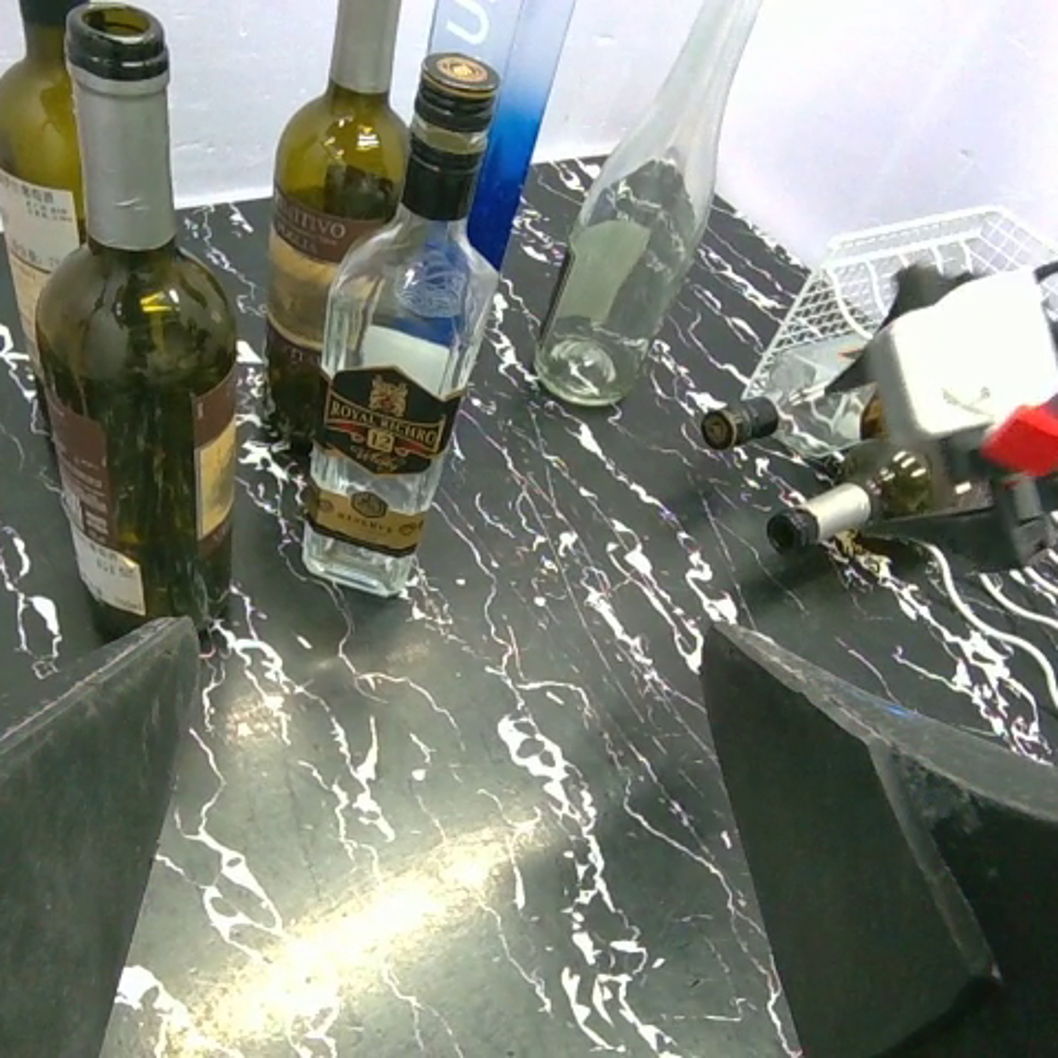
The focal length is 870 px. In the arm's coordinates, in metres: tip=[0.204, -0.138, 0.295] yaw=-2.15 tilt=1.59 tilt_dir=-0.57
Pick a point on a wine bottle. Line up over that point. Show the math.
Wine bottle: at (340, 155)
Spot straight below the gripper: (302, 1015)
Gap right in the picture: about -0.040 m (as if seen from straight overhead; perspective puts the point's pixel right of the landing spot)
Gap up in the picture: about 0.325 m
Picture right, in the arm's axes = (cos(yaw), sin(yaw)) = (cos(-2.15), sin(-2.15)) = (-0.547, -0.837)
Picture up, in the arm's axes = (-sin(yaw), cos(yaw)) = (0.837, -0.547)
Move = gap right * picture right + gap up * picture up = -0.040 * (-0.547, -0.837) + 0.325 * (0.837, -0.547) = (0.294, -0.144) m
Goal = tip + move = (0.204, -0.138) + (0.294, -0.144) = (0.498, -0.282) m
Distance to move = sqrt(0.294^2 + (-0.144)^2) = 0.327 m
Lined up before moving (within 0.02 m)? 0.327 >= 0.02, so no
